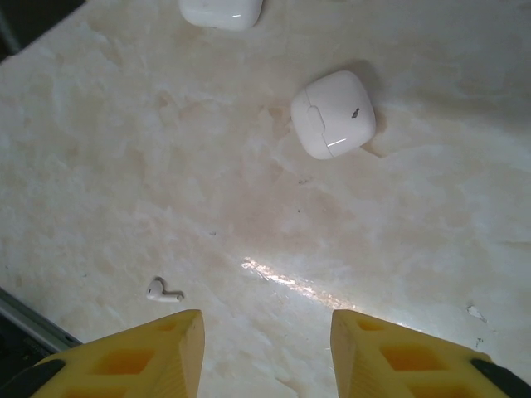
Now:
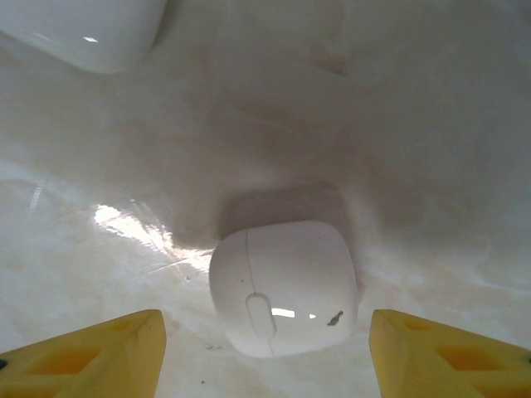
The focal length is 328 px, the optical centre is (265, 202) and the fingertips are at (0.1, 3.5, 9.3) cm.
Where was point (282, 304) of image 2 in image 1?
[326, 109]
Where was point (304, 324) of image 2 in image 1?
[339, 118]
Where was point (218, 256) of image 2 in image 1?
[293, 98]
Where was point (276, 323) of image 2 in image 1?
[324, 121]
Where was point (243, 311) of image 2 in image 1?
[306, 118]
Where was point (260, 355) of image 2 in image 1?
[322, 155]
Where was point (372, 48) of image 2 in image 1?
out of view
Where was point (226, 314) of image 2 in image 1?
[299, 127]
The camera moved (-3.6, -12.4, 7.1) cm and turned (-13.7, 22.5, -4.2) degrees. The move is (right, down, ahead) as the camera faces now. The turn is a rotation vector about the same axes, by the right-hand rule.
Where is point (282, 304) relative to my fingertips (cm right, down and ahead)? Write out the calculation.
Same point in image 1: (326, 109)
Lens distortion: small
With the camera's turn undone = (326, 109) rotated by (13.7, -22.5, 4.2) degrees = (205, 16)
Disparity in y = 16 - 304 = -288 px
Pixels from centre = 16 - 202 = -186 px
Depth = (focal length · move down - pixels from centre · move ahead) / disparity = (328 · (-12.4) - (-186) · 7.1) / (-288) = (-4067.2 - (-1320.6)) / (-288) = -2746.6 / (-288) = 9.5 cm
Right of the camera = (x - centre x) · depth / focal length = (282 - 265) · 9.5 / 328 = 0.5 cm
Down from the camera = (y - centre y) · depth / focal length = (304 - 202) · 9.5 / 328 = 3.0 cm
From the fingertips = (right, down, depth) - fingertips = (0.5, 3.0, 9.5) - (0.1, 3.5, 9.3) = (0.4, -0.5, 0.2) cm
If I closed now, would that point be between the fingertips? yes
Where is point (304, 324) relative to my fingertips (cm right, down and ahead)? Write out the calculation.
Same point in image 1: (339, 118)
Lens distortion: small
With the camera's turn undone = (339, 118) rotated by (13.7, -22.5, 4.2) degrees = (218, 30)
Disparity in y = 30 - 324 = -294 px
Pixels from centre = 30 - 202 = -172 px
Depth = (focal length · move down - pixels from centre · move ahead) / disparity = (328 · (-12.4) - (-172) · 7.1) / (-294) = (-4067.2 - (-1221.2)) / (-294) = -2846 / (-294) = 9.7 cm
Right of the camera = (x - centre x) · depth / focal length = (304 - 265) · 9.7 / 328 = 1.2 cm
Down from the camera = (y - centre y) · depth / focal length = (324 - 202) · 9.7 / 328 = 3.6 cm
From the fingertips = (right, down, depth) - fingertips = (1.2, 3.6, 9.7) - (0.1, 3.5, 9.3) = (1.1, 0.1, 0.4) cm
If I closed now, would that point be between the fingertips? yes
